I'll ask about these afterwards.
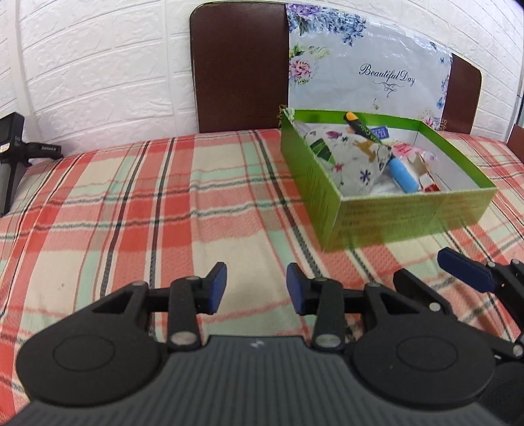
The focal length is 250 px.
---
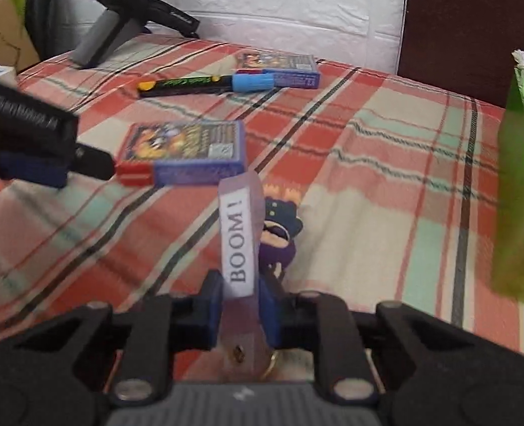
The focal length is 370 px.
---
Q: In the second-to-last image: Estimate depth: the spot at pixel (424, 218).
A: About 215 millimetres.
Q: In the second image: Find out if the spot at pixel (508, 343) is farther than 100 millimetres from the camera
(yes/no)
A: Yes.
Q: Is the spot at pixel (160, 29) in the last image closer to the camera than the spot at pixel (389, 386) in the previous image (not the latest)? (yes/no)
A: No.
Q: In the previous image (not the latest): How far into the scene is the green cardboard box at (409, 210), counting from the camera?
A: About 200 millimetres.
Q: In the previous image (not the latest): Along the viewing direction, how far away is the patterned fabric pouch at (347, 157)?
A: About 230 millimetres.
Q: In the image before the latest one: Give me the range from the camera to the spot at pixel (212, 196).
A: About 287 millimetres.
